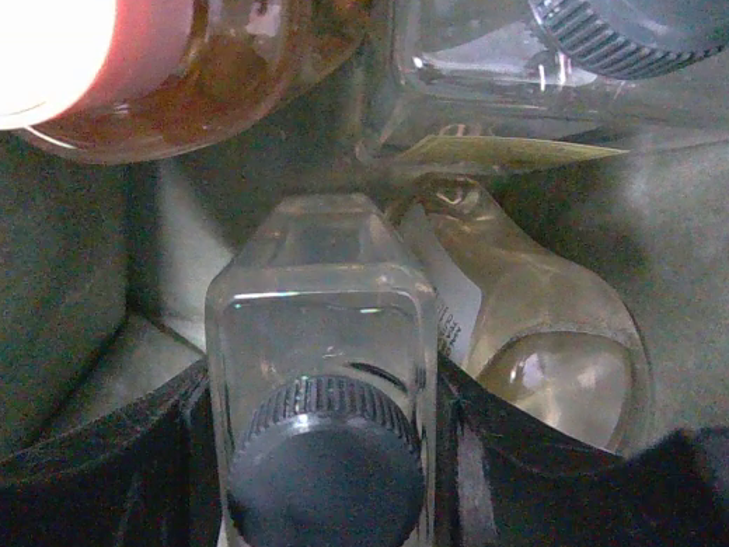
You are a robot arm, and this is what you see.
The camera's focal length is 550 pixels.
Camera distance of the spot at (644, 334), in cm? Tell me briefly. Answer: The spot at (644, 334) sits 14.9 centimeters from the camera.
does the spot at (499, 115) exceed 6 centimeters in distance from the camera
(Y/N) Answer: Y
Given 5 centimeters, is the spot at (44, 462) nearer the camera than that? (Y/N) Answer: N
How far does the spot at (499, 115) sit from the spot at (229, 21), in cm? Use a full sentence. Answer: In the real scene, the spot at (229, 21) and the spot at (499, 115) are separated by 5.2 centimeters, point to point.
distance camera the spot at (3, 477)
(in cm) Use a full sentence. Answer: Measured from the camera, the spot at (3, 477) is 6.3 centimeters away.
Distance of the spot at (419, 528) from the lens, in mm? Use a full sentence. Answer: The z-distance from the camera to the spot at (419, 528) is 103 millimeters.
